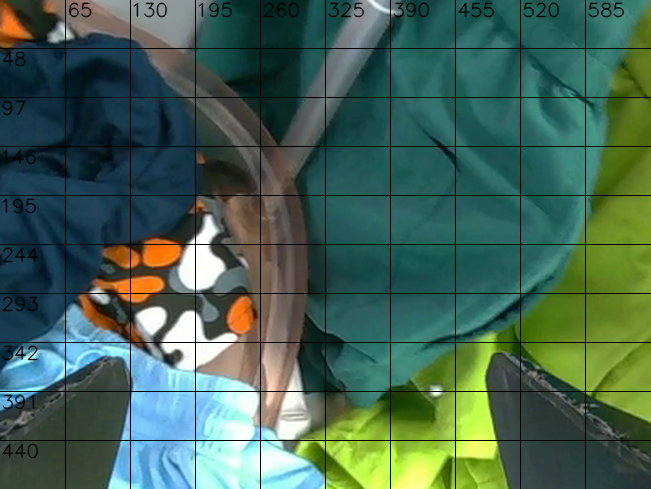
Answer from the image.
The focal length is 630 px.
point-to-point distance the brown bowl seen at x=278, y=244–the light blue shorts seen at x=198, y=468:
17.6 centimetres.
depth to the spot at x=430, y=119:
29.8 centimetres.
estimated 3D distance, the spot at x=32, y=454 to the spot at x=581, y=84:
22.3 centimetres.
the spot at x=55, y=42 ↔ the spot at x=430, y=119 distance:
28.3 centimetres.
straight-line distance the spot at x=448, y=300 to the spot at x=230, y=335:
16.2 centimetres.
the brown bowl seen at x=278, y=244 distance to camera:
43.5 centimetres.
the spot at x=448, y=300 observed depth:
30.4 centimetres.
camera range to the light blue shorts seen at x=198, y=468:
30.4 centimetres.
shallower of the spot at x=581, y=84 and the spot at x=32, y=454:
The spot at x=32, y=454.
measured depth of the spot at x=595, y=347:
35.5 centimetres.
